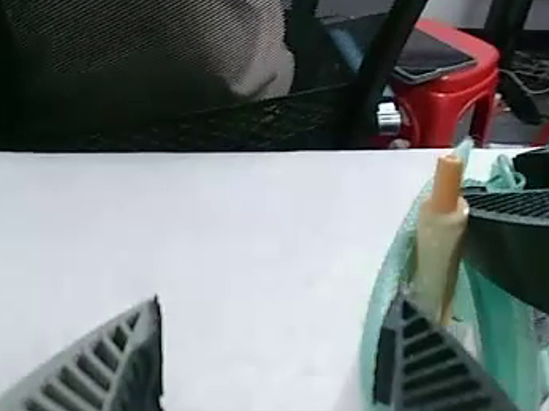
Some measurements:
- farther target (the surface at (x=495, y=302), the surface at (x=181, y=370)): the surface at (x=181, y=370)
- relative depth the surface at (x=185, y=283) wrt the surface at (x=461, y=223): 236 millimetres
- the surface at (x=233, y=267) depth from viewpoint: 425 millimetres
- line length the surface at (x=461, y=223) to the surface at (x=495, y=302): 30 millimetres
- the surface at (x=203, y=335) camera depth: 386 millimetres
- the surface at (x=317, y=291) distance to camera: 415 millimetres
